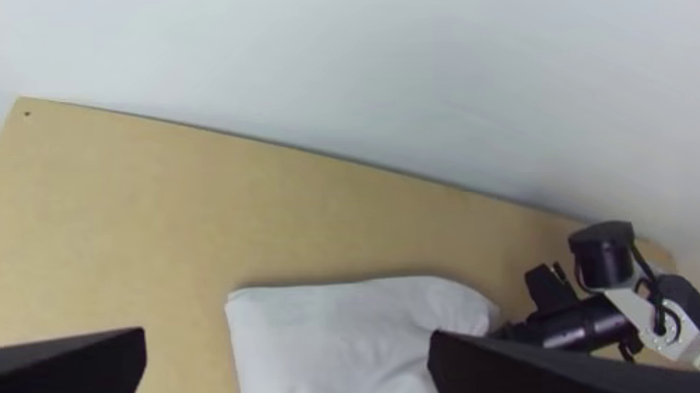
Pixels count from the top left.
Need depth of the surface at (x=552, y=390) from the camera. 6.4 cm
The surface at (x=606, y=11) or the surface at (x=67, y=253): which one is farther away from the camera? the surface at (x=606, y=11)
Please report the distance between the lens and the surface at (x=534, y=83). 57.2 cm
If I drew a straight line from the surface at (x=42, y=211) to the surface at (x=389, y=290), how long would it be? 37.5 cm
